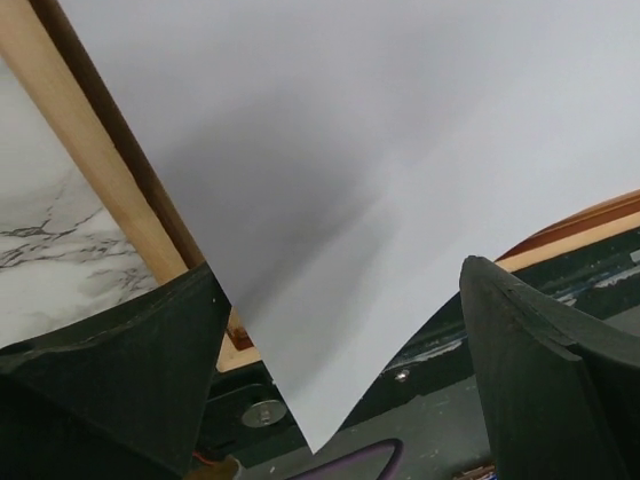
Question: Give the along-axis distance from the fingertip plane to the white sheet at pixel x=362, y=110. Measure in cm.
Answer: Something like 7 cm.

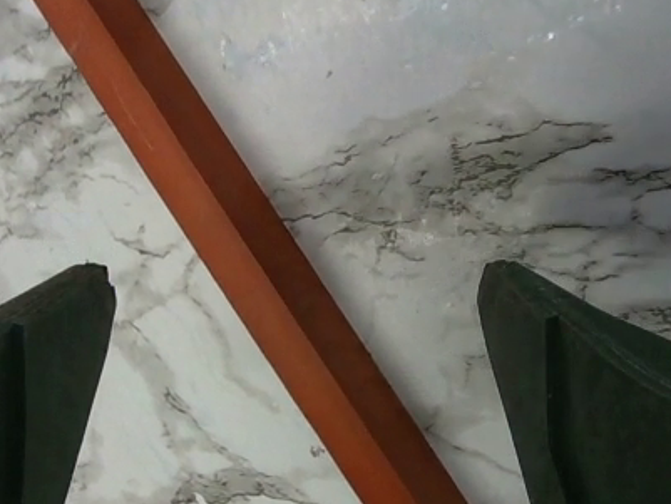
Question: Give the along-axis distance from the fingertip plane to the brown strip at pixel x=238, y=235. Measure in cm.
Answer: Something like 4 cm.

